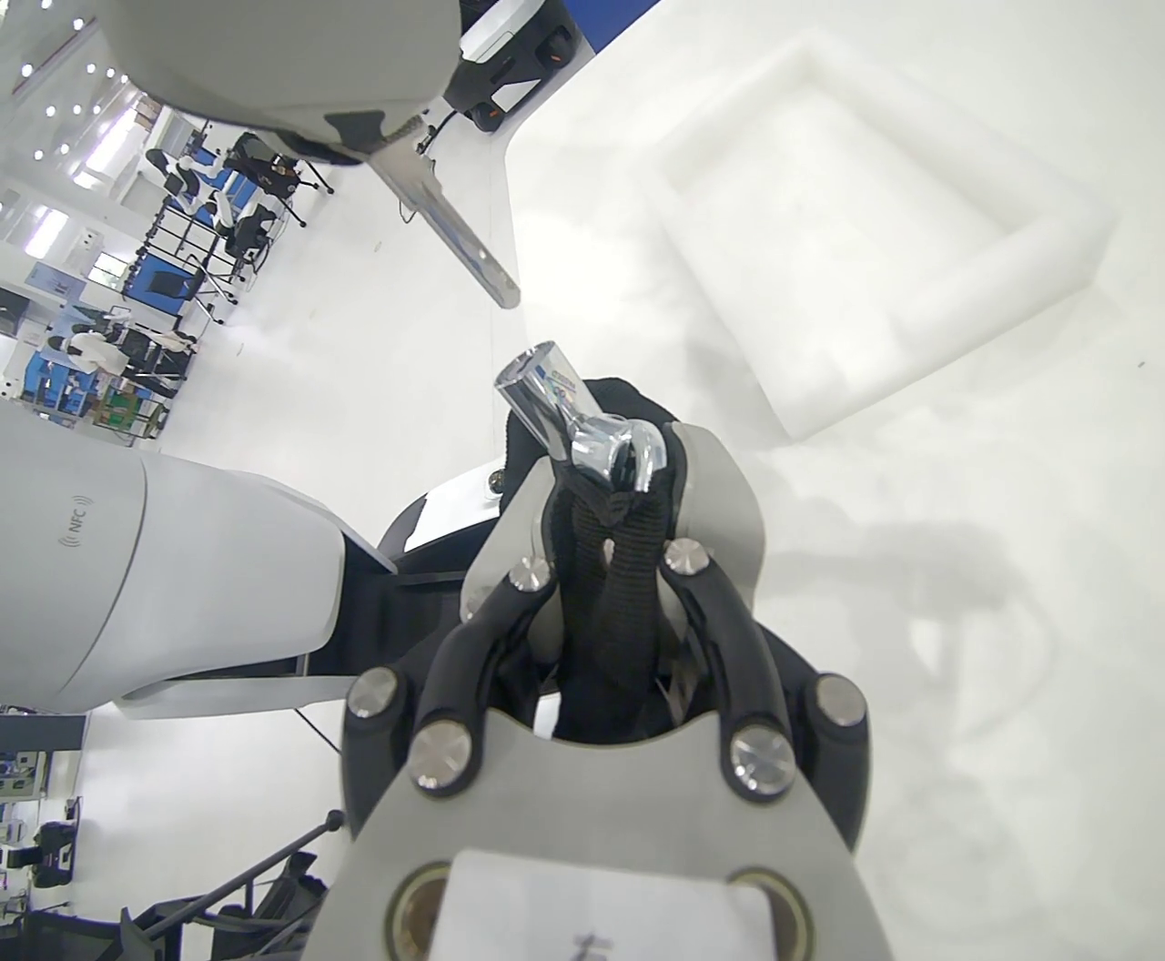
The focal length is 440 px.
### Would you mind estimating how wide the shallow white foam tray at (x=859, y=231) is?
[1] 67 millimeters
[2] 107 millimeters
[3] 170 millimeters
[3] 170 millimeters

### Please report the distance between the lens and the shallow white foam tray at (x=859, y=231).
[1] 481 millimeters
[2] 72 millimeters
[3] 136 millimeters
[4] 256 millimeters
[4] 256 millimeters

